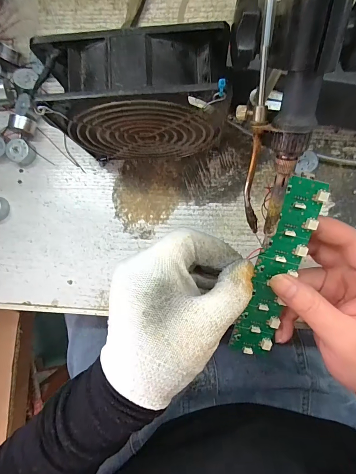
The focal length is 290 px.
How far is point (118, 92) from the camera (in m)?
0.204
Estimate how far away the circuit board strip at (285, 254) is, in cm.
21.2
